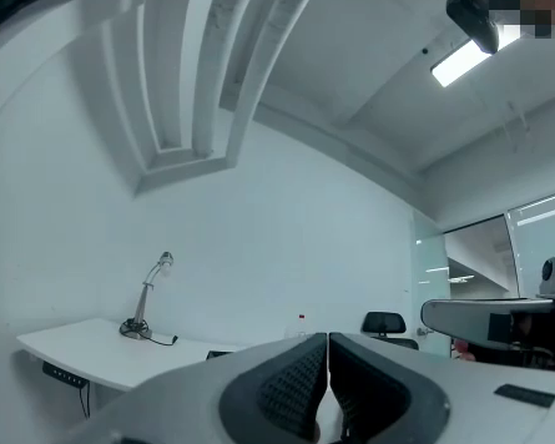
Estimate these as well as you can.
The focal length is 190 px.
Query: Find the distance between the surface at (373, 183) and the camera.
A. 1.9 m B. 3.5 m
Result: A.
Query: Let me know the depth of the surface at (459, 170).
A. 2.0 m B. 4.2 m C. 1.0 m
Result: A.
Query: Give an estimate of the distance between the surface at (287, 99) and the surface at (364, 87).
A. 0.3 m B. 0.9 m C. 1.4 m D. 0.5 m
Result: B.
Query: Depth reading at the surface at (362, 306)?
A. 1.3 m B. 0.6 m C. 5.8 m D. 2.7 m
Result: A.
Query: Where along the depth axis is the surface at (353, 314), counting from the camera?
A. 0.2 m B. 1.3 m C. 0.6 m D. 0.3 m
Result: B.
